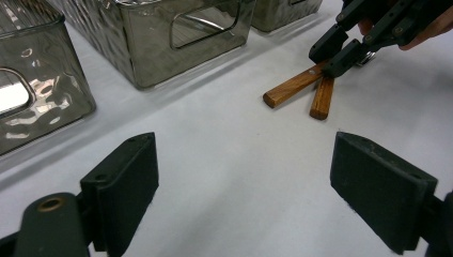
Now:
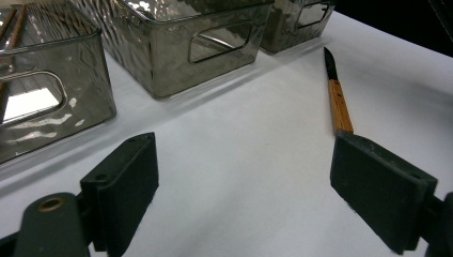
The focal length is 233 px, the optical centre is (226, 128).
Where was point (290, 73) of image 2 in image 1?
[283, 54]
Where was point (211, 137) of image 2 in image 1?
[198, 129]
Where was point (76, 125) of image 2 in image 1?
[51, 124]
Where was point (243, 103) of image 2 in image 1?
[233, 90]
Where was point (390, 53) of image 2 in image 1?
hidden
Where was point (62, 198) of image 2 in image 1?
on the gripper
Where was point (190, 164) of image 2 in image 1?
[176, 159]
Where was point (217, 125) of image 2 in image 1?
[205, 116]
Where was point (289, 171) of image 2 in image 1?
[281, 163]
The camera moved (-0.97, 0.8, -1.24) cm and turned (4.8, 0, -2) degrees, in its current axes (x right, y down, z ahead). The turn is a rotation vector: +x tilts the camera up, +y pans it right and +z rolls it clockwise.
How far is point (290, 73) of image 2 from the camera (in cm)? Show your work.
Same point in image 1: (283, 54)
Lens distortion: small
With the camera's turn undone = (283, 54) rotated by (-4.8, 0, 2) degrees = (284, 77)
Parallax in x = 284 − 290 = -6 px, too small to triangulate
Estimated depth ≈ 30.4 cm
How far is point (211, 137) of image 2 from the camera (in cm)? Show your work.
Same point in image 1: (198, 129)
Lens distortion: small
With the camera's turn undone = (198, 129) rotated by (-4.8, 0, 2) degrees = (198, 148)
Parallax in x = 198 − 211 = -13 px
Pixels from centre = 198 − 226 = -28 px
Depth = (focal length × move right − pixels from centre × move ahead) ÷ parallax = (233 × (-0.97) − (-28) × (-1.24)) ÷ (-13) = (-226.01 − 34.72) ÷ (-13) = -260.73 ÷ (-13) = 20.1 cm
